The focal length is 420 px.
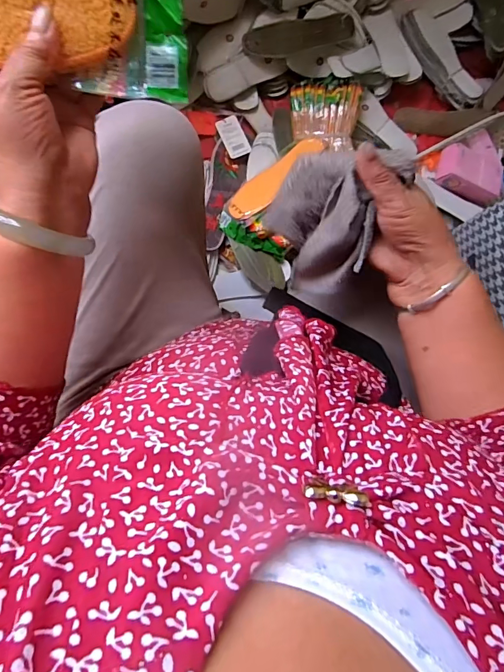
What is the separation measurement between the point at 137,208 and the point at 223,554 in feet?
0.980

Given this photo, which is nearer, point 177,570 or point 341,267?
point 177,570

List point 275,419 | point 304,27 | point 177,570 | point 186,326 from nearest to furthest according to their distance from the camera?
point 177,570, point 275,419, point 186,326, point 304,27

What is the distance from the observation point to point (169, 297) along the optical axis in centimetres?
40.5

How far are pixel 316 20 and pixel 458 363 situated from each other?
2.488 feet

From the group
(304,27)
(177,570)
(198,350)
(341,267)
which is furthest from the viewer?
(304,27)

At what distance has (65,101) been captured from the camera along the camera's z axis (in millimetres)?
266

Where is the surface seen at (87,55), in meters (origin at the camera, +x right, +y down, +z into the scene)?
(-0.110, -0.186, 0.249)

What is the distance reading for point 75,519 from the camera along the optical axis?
0.196 metres

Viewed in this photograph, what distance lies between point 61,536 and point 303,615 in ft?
0.335

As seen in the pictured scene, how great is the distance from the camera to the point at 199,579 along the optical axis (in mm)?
179

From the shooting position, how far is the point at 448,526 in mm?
210

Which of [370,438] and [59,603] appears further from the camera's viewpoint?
[370,438]

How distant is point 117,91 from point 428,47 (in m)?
0.846

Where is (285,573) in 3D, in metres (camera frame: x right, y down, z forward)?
(0.013, 0.096, 0.190)

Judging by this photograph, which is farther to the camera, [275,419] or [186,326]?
[186,326]

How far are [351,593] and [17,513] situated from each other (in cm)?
14.8

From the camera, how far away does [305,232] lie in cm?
37.4

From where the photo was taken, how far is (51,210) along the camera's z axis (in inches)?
9.90

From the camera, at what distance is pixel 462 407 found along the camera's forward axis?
344 millimetres

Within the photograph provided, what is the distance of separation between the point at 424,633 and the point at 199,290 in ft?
1.088

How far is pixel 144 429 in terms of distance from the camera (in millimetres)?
235

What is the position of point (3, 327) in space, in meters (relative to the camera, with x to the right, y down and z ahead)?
(-0.160, -0.007, 0.265)
